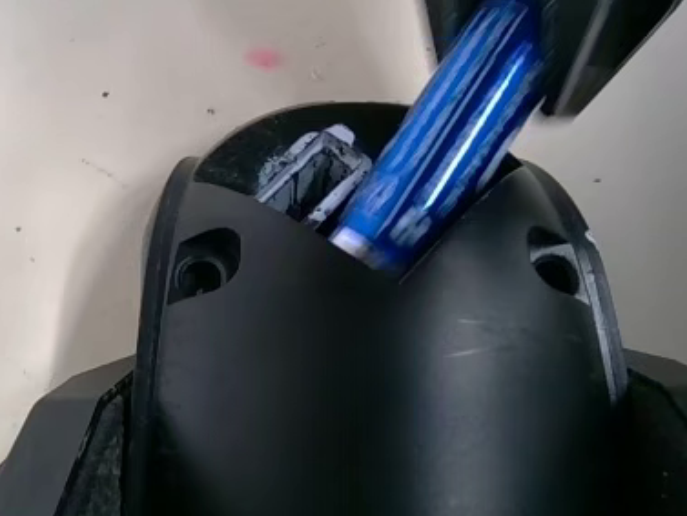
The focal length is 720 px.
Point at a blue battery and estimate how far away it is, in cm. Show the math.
Pixel: (449, 148)
Edges: (371, 265), (538, 9)
Size in pixels = sqrt((538 - 371)^2 + (265 - 9)^2) = 306 px
Physical size ≈ 3.7 cm
Distance = focal length * physical size / size in pixels = 720 * 3.7 / 306 = 8.7 cm
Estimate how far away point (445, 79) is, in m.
0.088
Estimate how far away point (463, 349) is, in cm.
7.9
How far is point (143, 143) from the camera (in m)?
0.122
